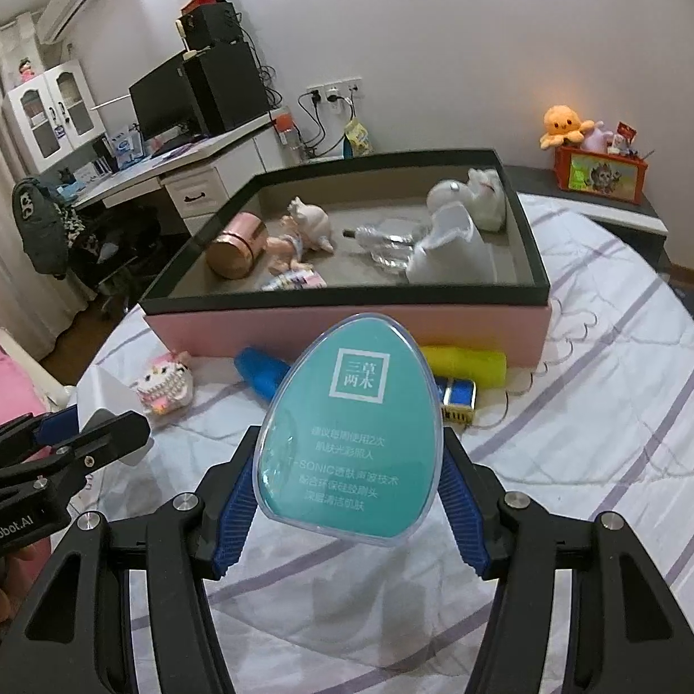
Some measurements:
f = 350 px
### If a printed copy of the photo were rotated by 180 degrees twice, where would the rose-gold tin near x=235, y=245 be, left or right?
left

### Of two statements, 'the rose-gold tin near x=235, y=245 is left of the centre' and 'the rose-gold tin near x=235, y=245 is right of the centre', which is false, the second or the first?
the second

### If the pink box near x=224, y=330 were pushed to the left in the image, would it end up nearer the photo's centre?
no

### Would the pink box near x=224, y=330 be cut away before the middle if you cropped the photo bit by bit from its left side?
yes

